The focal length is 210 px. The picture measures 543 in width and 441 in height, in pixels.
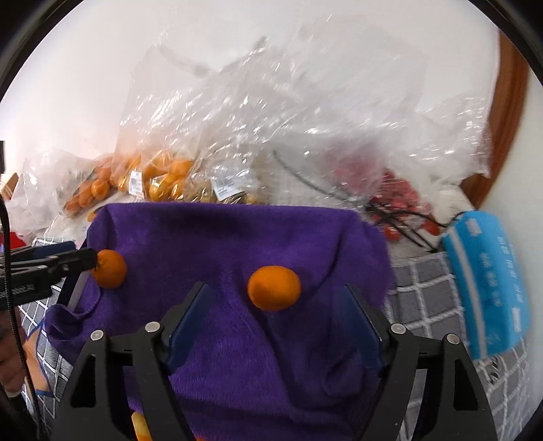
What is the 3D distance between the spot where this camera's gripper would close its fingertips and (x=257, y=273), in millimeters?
34

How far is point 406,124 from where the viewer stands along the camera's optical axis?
0.24 m

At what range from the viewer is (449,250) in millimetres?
176

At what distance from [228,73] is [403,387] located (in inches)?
12.18

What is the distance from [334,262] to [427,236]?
0.451ft

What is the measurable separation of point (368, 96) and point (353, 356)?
31.2 centimetres

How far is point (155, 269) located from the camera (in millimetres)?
194

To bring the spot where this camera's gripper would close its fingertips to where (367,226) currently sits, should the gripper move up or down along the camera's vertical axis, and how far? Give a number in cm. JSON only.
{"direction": "up", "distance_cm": 4.1}

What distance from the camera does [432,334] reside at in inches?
5.44

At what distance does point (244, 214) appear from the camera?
20.6cm

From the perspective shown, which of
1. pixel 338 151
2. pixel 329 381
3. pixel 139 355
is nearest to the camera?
pixel 139 355

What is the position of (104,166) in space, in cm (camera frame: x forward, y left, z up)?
(28.8, 32.8, 12.4)

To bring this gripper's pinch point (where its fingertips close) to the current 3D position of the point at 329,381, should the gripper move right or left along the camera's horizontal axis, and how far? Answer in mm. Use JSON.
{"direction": "right", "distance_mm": 39}

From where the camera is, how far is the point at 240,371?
13.8 cm

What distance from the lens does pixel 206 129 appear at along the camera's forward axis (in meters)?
0.23

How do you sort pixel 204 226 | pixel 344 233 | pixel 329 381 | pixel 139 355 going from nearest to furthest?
pixel 139 355
pixel 329 381
pixel 344 233
pixel 204 226

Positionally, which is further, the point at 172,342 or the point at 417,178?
the point at 417,178

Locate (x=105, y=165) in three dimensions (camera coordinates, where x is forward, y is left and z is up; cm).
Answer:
(28.9, 32.7, 12.6)

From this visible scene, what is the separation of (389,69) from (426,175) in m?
0.17

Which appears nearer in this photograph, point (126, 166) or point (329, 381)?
point (329, 381)

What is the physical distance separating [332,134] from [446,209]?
0.24m

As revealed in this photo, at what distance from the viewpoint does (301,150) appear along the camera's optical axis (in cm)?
17.9

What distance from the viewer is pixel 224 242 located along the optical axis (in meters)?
0.21

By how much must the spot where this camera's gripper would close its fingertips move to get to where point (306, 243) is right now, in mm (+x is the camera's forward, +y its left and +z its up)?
(71, -28, 25)

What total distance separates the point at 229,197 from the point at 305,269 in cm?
11.9

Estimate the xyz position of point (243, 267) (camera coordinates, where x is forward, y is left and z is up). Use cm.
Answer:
(19.4, 3.0, -3.4)

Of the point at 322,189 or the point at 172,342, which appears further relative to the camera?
the point at 322,189
